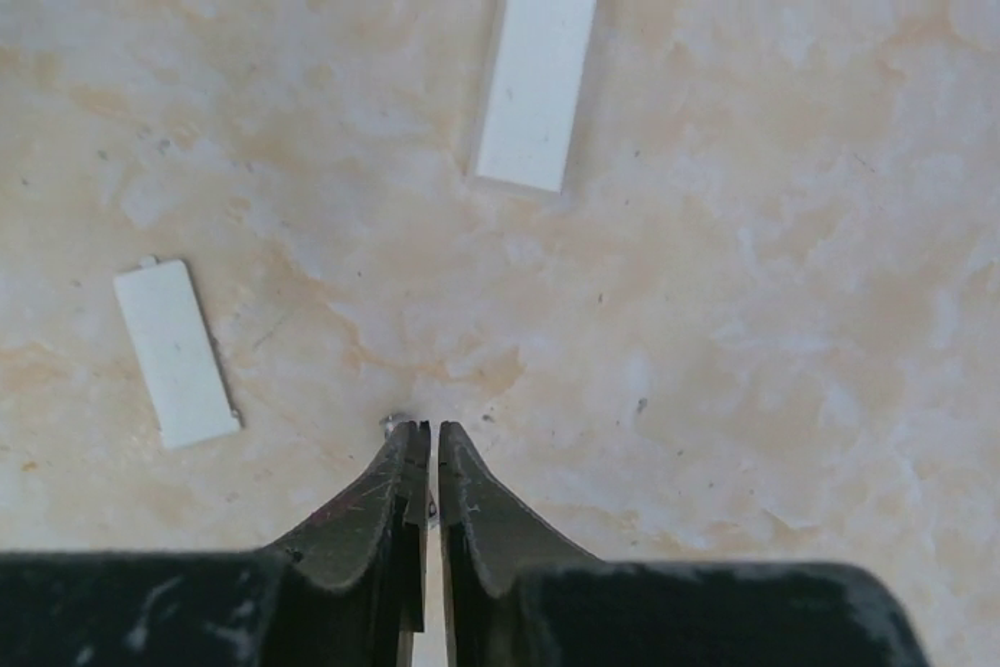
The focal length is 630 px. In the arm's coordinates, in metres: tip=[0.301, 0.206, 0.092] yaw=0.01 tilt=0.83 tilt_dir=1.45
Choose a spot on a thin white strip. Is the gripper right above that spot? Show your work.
Thin white strip: at (156, 294)
Going straight down, the gripper lands at: (403, 396)
Offset right in the picture ≈ -0.084 m
Offset up in the picture ≈ 0.036 m
Picture right, in the arm's axes = (cos(yaw), sin(yaw)) = (cos(0.01), sin(0.01)) = (1.000, 0.010)
Picture up, in the arm's axes = (-sin(yaw), cos(yaw)) = (-0.010, 1.000)
Move = offset right × picture right + offset up × picture up = -0.084 × (1.000, 0.010) + 0.036 × (-0.010, 1.000) = (-0.084, 0.035) m
Target = tip + move = (0.301, 0.206) + (-0.084, 0.035) = (0.217, 0.241) m
Length of the move = √((-0.084)² + 0.035²) = 0.091 m
Lined up (within 0.02 m)? 0.091 ≥ 0.02, so no
